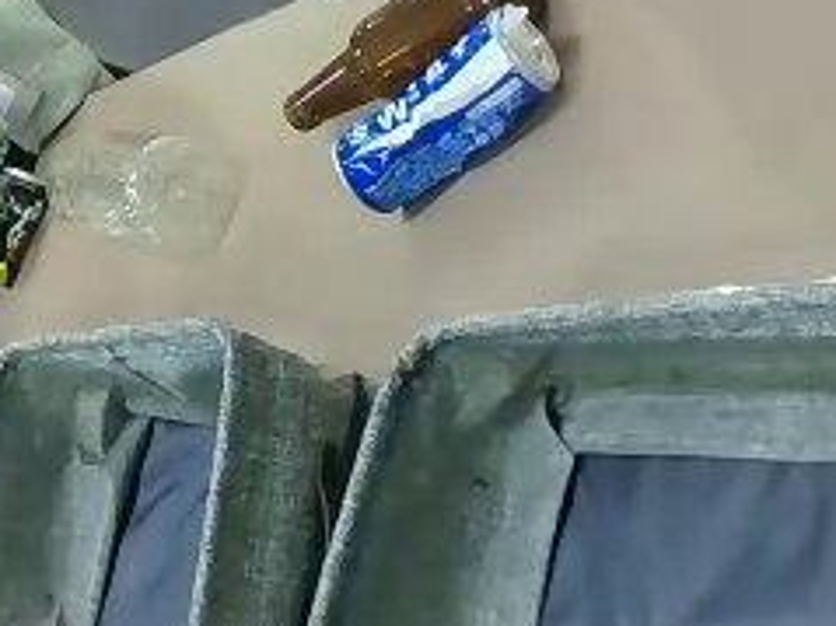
Prompt: I need the width of the blue can. Round it.
Response: Maybe 5 cm.

Prompt: Quick one: depth of the grey basket at (71, 410)? Round it.
Response: The grey basket at (71, 410) sits about 83 cm away.

